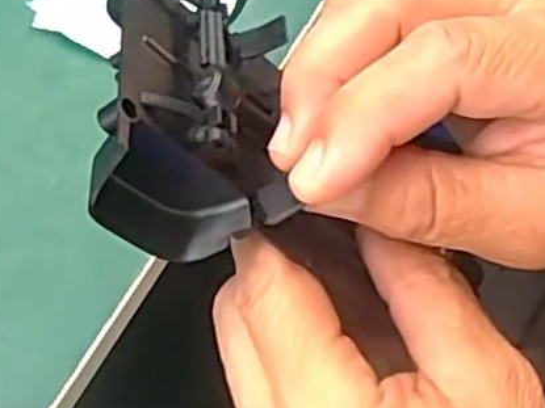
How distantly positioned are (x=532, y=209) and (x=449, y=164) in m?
0.02

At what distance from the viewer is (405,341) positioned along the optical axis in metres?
0.22

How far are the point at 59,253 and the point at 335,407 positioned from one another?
12.3cm

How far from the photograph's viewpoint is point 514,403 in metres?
0.20

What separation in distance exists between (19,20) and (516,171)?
7.90 inches

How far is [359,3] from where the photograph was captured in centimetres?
19.0

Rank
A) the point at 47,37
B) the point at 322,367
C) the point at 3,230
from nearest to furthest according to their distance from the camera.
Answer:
the point at 322,367 < the point at 3,230 < the point at 47,37

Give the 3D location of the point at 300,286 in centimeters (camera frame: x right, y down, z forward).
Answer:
(0.6, 1.9, 20.4)

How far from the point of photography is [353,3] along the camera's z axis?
0.629ft

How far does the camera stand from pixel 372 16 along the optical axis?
0.19m

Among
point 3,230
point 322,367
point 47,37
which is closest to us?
point 322,367

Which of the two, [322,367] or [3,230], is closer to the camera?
[322,367]

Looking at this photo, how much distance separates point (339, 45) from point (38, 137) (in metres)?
0.14

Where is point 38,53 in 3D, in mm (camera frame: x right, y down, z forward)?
(-89, -57, 307)

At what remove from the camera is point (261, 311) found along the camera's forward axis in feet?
0.66

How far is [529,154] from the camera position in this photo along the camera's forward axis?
204mm

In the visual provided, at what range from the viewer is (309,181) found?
185 mm

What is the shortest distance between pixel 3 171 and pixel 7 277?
0.04 meters

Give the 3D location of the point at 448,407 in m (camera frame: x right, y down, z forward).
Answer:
(0.040, 0.047, 0.202)

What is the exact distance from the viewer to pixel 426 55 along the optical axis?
0.18m

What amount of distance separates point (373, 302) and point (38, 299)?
0.11 meters

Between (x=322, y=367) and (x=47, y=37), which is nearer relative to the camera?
(x=322, y=367)
